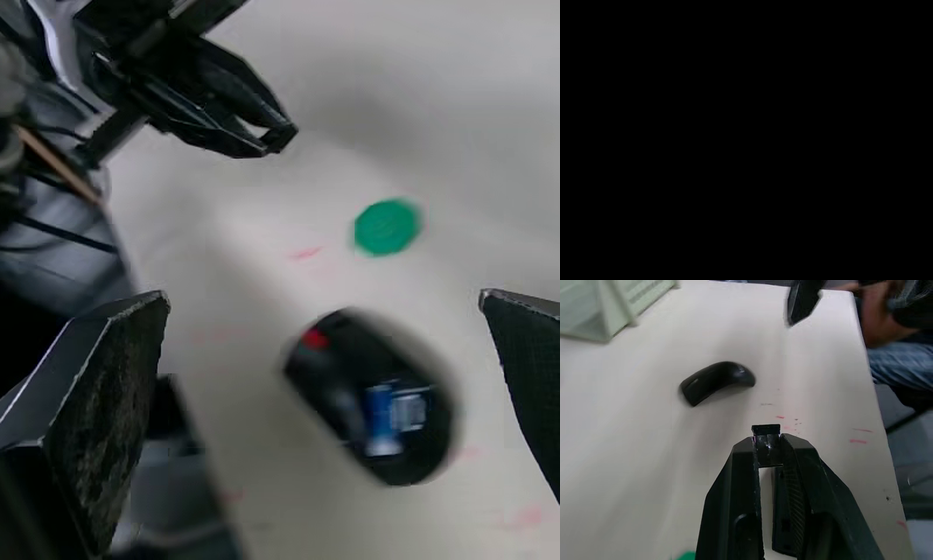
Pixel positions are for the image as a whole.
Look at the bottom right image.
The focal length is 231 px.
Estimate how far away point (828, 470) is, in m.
0.07
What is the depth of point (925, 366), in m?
0.80
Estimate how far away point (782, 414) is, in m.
0.30
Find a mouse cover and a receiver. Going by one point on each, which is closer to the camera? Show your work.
Mouse cover: pixel (716, 382), depth ≈ 31.1 cm
Receiver: pixel (765, 438), depth ≈ 9.9 cm
Compare the depths: 9.9 < 31.1
Answer: receiver
